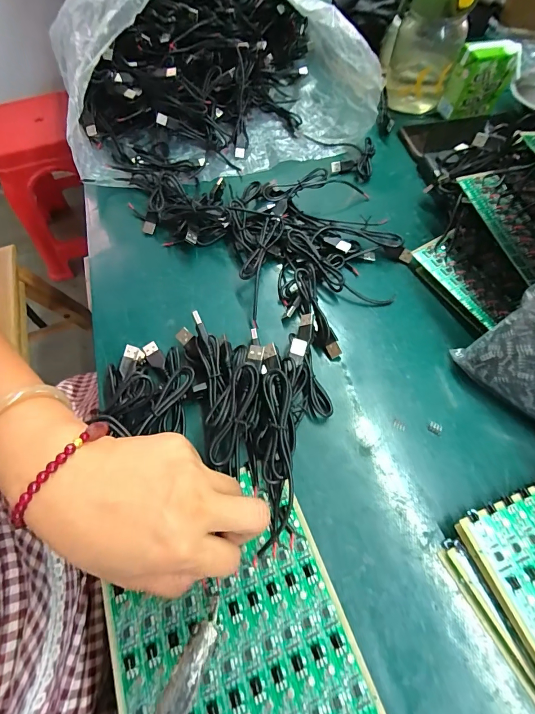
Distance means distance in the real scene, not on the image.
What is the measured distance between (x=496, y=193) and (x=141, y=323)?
365mm

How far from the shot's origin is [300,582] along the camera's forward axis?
0.270 metres

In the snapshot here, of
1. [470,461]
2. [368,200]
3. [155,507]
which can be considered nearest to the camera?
[155,507]

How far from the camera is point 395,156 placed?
0.478 metres

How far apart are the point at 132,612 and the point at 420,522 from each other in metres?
0.205

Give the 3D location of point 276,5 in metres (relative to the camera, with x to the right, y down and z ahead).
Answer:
(0.015, -0.540, 0.472)

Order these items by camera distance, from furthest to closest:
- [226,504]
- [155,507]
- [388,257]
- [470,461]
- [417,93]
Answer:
[417,93] → [388,257] → [470,461] → [226,504] → [155,507]

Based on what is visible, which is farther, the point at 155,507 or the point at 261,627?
the point at 261,627

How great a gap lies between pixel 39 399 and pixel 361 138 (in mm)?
491

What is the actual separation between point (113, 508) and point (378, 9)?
74.9 cm

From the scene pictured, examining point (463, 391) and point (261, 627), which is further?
point (463, 391)

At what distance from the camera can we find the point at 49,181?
48.68 inches

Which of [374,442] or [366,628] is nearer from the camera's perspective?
[366,628]

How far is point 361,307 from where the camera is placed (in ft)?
1.202

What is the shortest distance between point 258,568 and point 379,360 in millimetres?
191

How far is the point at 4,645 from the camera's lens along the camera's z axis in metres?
0.262

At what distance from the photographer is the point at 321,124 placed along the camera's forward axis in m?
0.498

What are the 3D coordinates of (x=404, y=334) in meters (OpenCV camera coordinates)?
(0.130, -0.027, 0.354)

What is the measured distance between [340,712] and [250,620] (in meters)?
0.065

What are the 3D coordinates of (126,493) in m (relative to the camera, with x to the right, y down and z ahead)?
(-0.079, 0.072, 0.209)

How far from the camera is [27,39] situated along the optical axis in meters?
0.879

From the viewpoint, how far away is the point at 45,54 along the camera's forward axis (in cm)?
91.2

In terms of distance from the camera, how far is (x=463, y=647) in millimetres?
264
